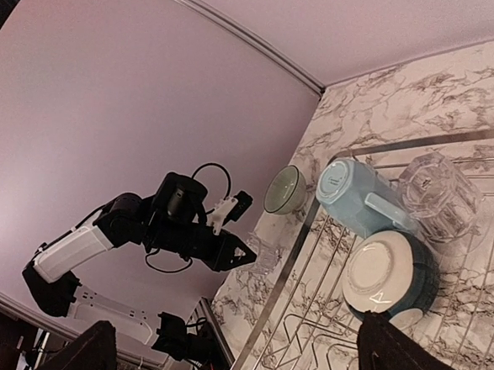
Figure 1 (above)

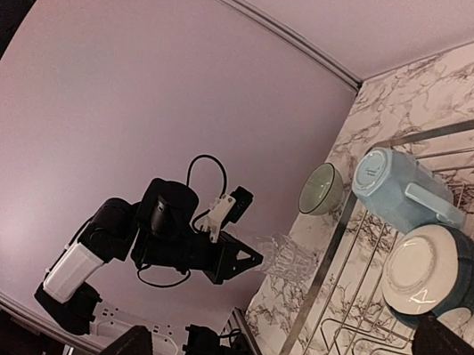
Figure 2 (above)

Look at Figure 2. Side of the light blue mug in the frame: right.
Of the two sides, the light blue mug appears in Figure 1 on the right.
